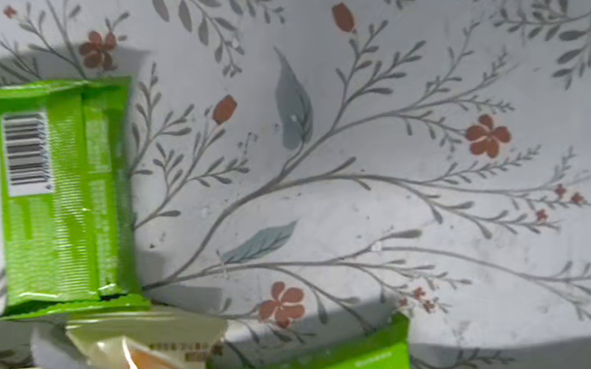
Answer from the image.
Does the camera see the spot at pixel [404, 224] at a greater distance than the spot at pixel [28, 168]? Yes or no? yes
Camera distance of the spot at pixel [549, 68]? The camera is 20.0 centimetres from the spot at pixel [549, 68].
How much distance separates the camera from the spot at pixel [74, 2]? The camera is 16.2 centimetres from the spot at pixel [74, 2].
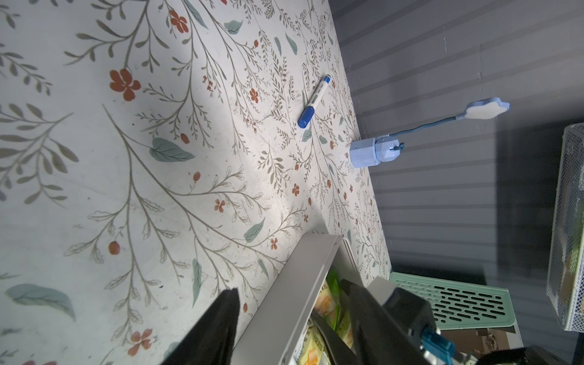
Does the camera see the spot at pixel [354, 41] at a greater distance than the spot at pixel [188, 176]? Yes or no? yes
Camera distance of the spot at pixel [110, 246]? The camera is 12.8 centimetres from the spot at pixel [110, 246].
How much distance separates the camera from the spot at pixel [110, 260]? The camera is 12.8 centimetres from the spot at pixel [110, 260].
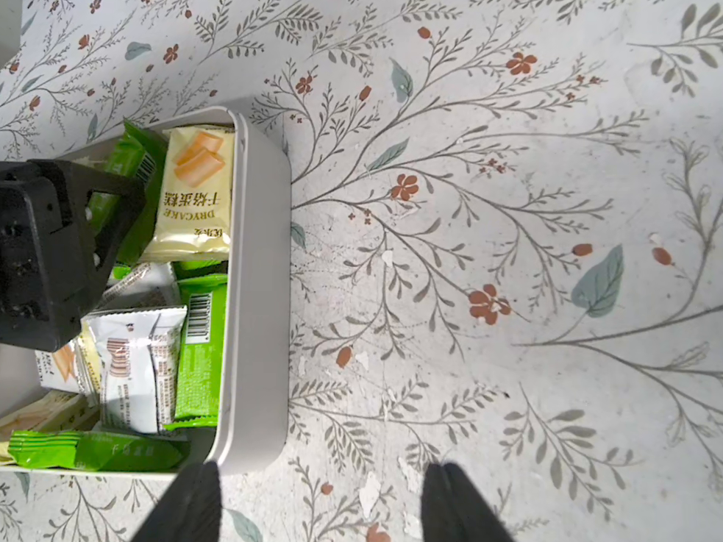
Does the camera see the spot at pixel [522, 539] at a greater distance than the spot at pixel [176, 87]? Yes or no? no
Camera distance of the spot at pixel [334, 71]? The camera is 32.6 centimetres from the spot at pixel [334, 71].
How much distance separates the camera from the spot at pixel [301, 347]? The camera is 28.9 centimetres from the spot at pixel [301, 347].
